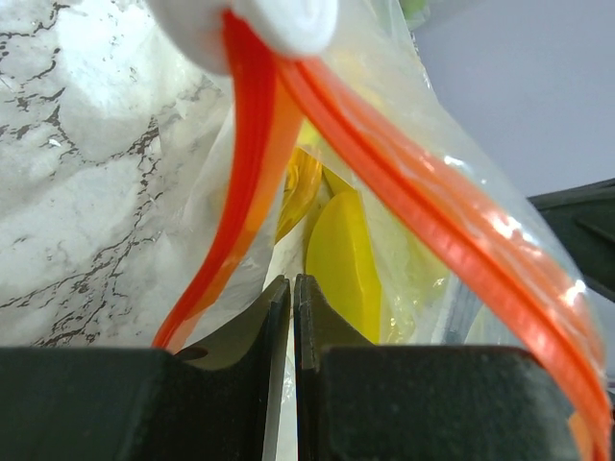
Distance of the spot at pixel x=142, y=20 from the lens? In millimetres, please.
Approximately 151 mm
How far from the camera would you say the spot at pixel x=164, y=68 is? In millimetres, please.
Approximately 157 mm
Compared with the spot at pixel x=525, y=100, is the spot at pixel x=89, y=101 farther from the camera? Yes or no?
No
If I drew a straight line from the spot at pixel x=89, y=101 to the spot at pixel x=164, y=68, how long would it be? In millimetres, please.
Approximately 39 mm
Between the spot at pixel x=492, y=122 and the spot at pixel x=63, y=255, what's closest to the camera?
The spot at pixel x=63, y=255
